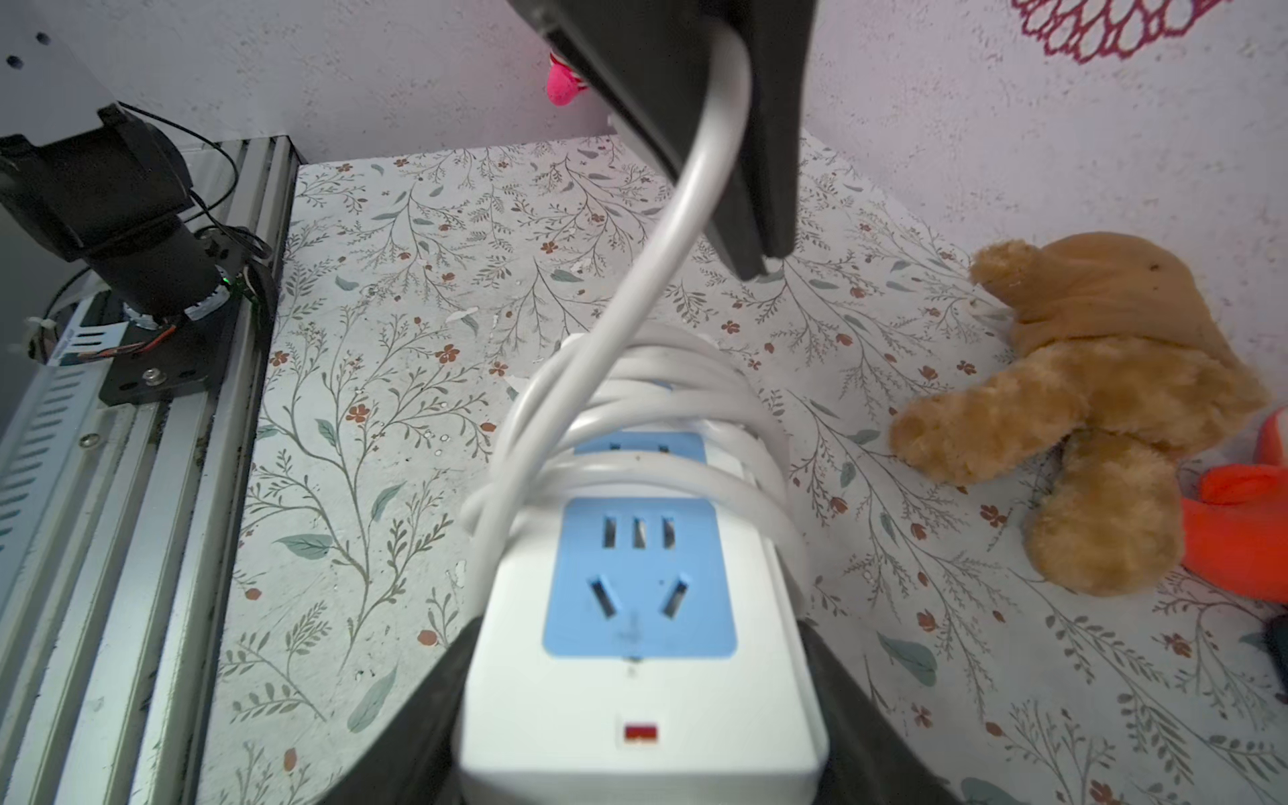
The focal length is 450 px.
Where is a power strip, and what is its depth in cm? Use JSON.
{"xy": [641, 689], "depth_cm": 7.1}
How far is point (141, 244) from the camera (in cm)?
31.8
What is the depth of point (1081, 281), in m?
0.337
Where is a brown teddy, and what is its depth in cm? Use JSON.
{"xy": [1129, 378], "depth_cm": 28.3}
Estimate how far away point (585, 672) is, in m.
0.073
